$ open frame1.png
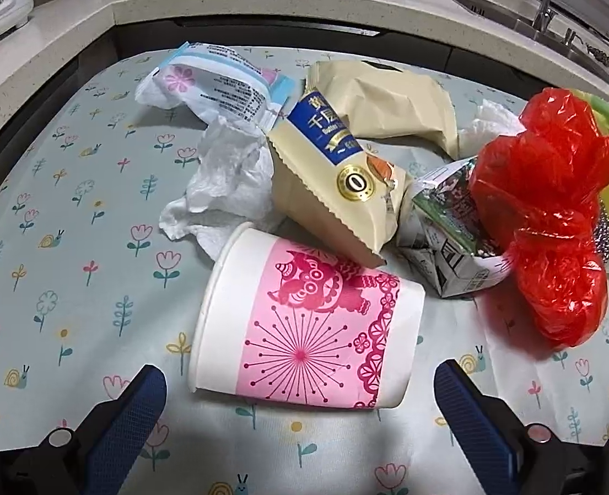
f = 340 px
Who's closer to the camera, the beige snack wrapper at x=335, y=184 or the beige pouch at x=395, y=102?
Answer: The beige snack wrapper
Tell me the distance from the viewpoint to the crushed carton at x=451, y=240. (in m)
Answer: 0.153m
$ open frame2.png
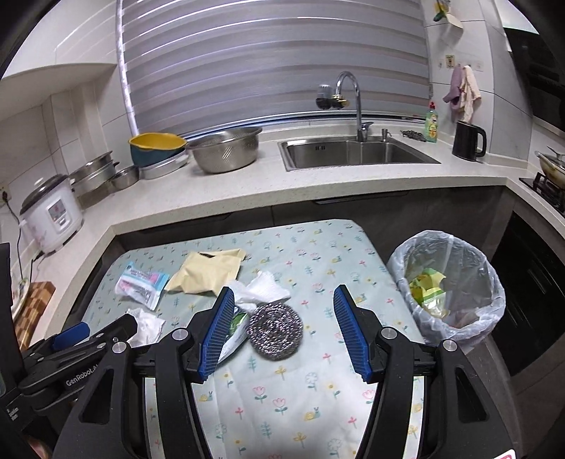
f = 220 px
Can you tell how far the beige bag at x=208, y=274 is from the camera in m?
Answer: 0.361m
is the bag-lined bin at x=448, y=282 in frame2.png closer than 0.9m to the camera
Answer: Yes
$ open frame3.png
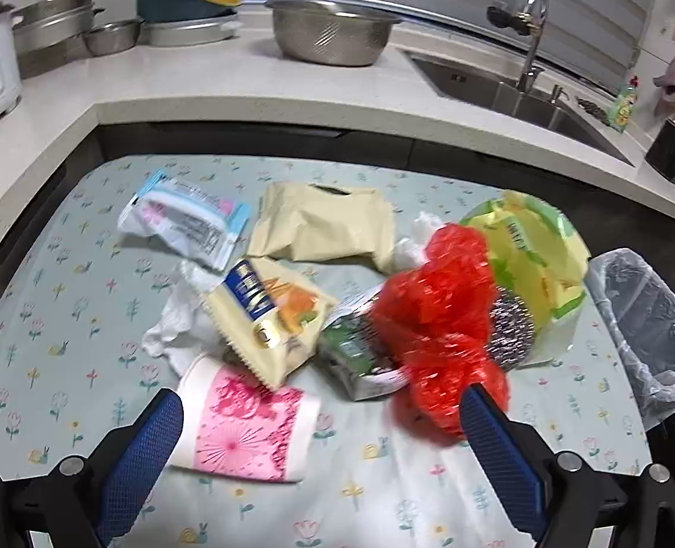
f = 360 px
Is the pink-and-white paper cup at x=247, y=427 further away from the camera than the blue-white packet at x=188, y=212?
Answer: No
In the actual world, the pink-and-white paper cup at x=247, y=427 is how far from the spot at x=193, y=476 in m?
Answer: 0.062m
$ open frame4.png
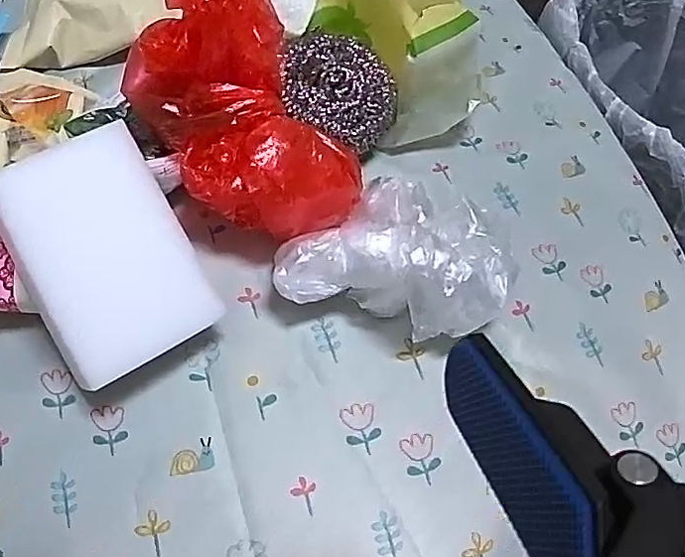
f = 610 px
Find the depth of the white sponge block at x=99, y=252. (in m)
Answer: 0.235m
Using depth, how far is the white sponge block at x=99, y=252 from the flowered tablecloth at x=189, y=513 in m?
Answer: 0.116m
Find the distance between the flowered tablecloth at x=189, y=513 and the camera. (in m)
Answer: 0.235m
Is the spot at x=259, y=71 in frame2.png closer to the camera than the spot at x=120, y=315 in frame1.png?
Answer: No
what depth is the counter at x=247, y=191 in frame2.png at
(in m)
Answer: 0.535m
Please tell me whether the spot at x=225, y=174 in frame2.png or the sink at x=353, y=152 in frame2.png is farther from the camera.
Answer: The sink at x=353, y=152 in frame2.png
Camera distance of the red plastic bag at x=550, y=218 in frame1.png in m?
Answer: 0.137m
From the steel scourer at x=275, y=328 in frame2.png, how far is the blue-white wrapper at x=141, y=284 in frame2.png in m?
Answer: 0.274m
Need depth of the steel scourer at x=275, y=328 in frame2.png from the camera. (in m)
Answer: 0.259m
